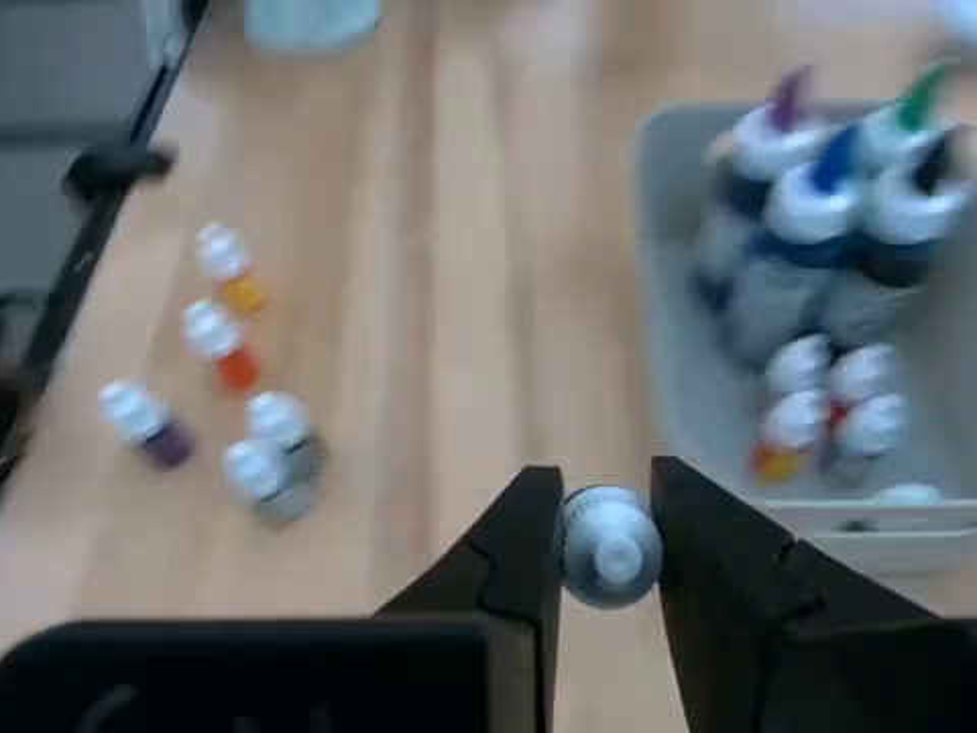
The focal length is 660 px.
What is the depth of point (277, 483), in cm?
25.8
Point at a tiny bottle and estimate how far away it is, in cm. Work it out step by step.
Location: (609, 546)
Endpoints: (609, 487), (609, 609)
Size in the image = 609 − 487 = 122 px
True size ≈ 1.7 cm
Distance from the camera = focal length × true size ÷ size in the image = 660 × 1.7 ÷ 122 = 9.2 cm
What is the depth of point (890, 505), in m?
0.198
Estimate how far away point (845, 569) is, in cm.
6.7
